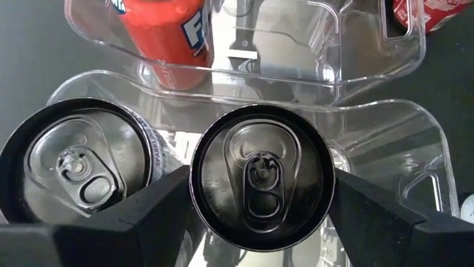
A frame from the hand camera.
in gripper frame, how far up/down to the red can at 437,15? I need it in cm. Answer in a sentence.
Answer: The gripper's vertical error to the red can at 437,15, expressed in its own frame, is 9.3 cm up.
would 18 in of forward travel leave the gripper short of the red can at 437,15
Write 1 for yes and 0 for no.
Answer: 0
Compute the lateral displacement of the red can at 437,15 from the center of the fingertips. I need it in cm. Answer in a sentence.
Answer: Seen from the wrist camera, the red can at 437,15 is offset from the fingertips by 21.8 cm right.
